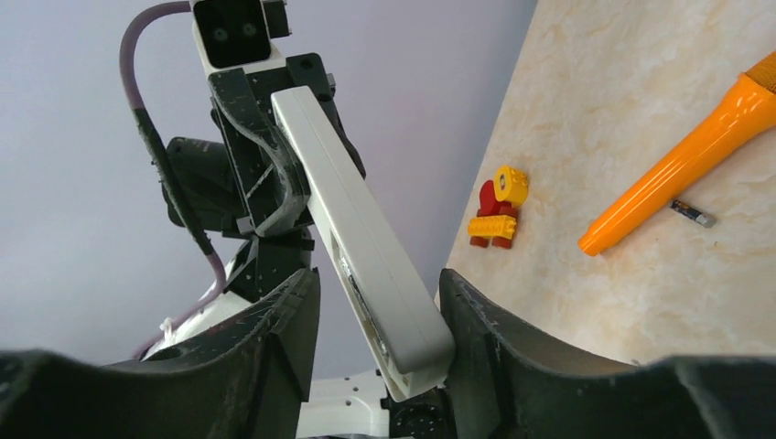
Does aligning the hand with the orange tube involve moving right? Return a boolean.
true

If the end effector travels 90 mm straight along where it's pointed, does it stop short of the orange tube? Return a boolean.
true

